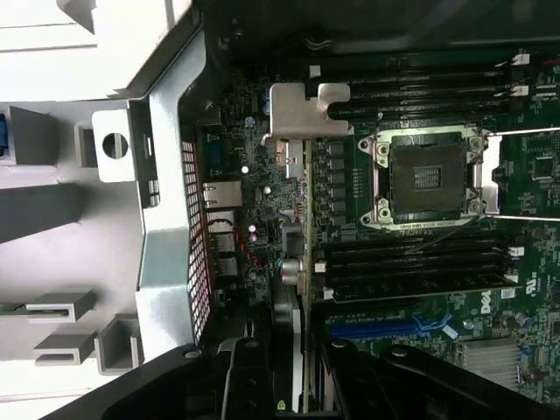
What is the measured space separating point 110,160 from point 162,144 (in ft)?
0.06

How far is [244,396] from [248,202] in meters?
0.19

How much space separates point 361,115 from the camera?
24.8 centimetres

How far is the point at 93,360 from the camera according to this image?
0.29m

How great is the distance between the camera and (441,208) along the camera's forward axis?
0.853 ft

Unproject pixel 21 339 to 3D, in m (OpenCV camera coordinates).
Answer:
(-0.214, 0.104, 0.283)

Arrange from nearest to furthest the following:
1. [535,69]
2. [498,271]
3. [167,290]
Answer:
[167,290] < [535,69] < [498,271]

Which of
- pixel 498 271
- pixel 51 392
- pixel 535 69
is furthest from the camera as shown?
pixel 51 392

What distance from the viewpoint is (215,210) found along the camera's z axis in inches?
9.06

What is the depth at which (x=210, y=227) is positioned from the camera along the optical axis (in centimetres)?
23.1

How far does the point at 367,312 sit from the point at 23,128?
0.918ft

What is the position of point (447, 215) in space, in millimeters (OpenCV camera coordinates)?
(129, 1, 262)

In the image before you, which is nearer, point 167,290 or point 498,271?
point 167,290

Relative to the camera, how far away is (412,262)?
10.42 inches

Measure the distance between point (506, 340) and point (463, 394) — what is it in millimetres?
248

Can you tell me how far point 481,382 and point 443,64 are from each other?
22.8 cm

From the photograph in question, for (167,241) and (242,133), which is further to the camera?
(242,133)

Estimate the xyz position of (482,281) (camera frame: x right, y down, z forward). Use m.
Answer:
(0.152, 0.050, 0.254)

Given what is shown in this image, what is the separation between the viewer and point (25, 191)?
0.21 meters

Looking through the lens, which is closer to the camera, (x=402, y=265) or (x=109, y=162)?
(x=109, y=162)

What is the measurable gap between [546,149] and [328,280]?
0.19 meters

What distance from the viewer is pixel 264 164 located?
25.4 cm

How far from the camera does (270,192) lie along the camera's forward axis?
25.7cm
